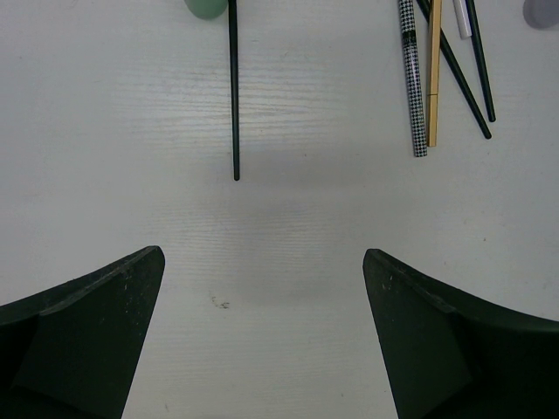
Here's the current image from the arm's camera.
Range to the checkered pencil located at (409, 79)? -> 10.2 inches
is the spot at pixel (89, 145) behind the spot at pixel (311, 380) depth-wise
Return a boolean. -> false
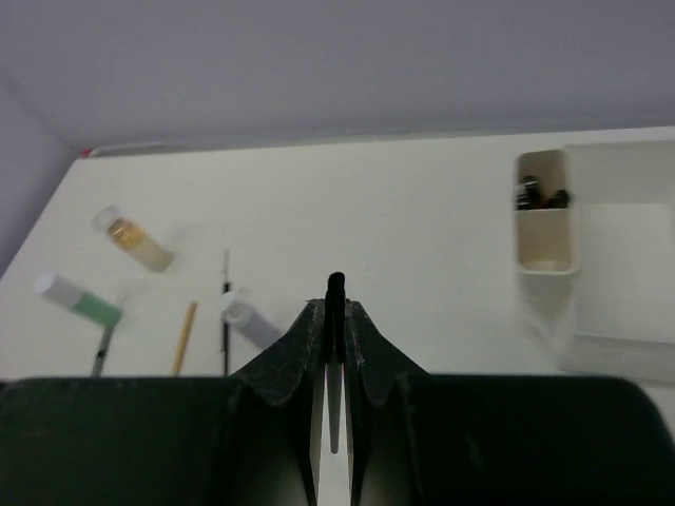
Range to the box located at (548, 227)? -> 13.8 inches
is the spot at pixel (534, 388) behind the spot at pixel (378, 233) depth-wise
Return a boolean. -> false
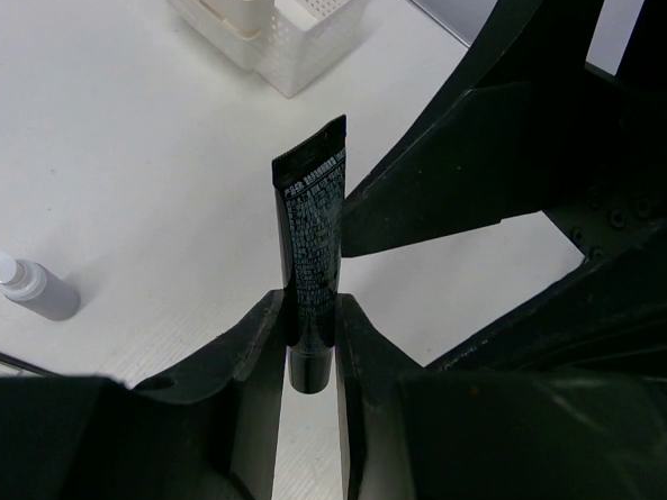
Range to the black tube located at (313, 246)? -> 4.4 inches
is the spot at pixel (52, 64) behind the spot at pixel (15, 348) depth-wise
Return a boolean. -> true
